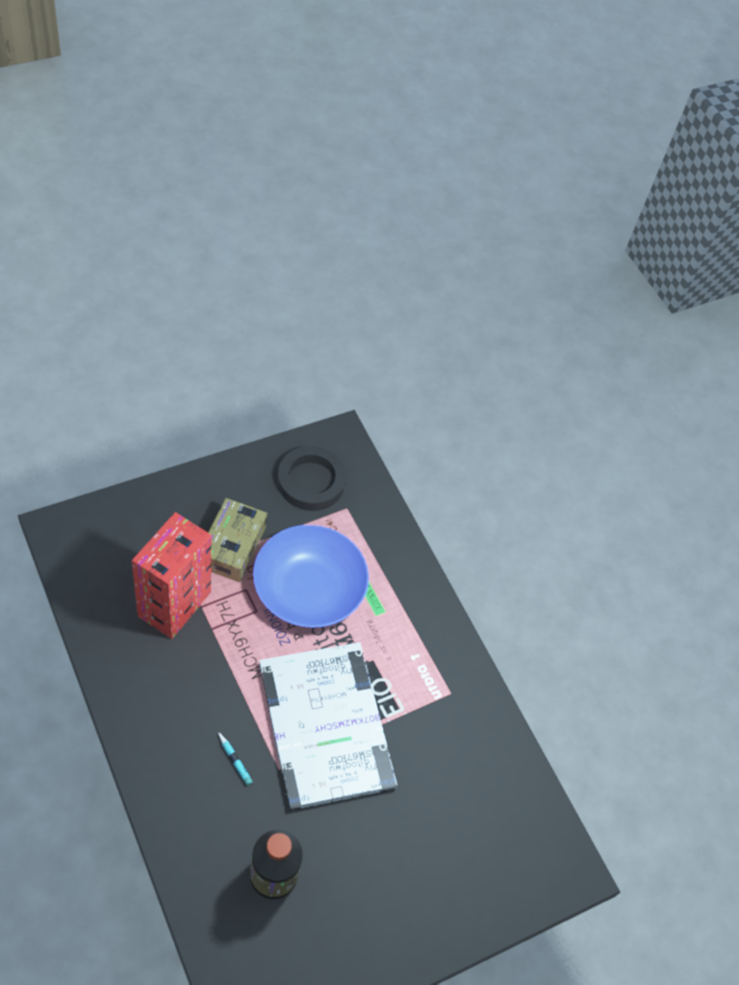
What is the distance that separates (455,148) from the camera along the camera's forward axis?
11.021ft

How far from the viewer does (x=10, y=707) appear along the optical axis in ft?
7.710

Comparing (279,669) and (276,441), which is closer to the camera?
(279,669)

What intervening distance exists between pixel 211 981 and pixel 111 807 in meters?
0.789

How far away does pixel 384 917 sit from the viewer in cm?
160.2

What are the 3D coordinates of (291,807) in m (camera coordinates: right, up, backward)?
(-0.109, -0.437, -1.658)

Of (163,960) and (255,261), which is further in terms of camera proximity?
(255,261)

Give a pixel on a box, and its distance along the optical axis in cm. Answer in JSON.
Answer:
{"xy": [235, 538], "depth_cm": 183.2}

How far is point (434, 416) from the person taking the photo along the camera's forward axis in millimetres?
2850

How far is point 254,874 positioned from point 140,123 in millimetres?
2331

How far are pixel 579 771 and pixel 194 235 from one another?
5.384 ft

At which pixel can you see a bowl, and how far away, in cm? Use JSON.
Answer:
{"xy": [311, 575], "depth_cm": 185.9}

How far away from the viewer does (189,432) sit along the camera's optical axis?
2745mm

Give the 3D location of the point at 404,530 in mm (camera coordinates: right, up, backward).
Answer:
(57, -61, -1928)

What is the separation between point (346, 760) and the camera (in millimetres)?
1693

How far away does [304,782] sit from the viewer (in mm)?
1669

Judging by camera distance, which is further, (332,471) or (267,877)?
(332,471)

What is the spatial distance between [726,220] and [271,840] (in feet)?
6.507

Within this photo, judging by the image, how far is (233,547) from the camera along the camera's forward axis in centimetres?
182.3
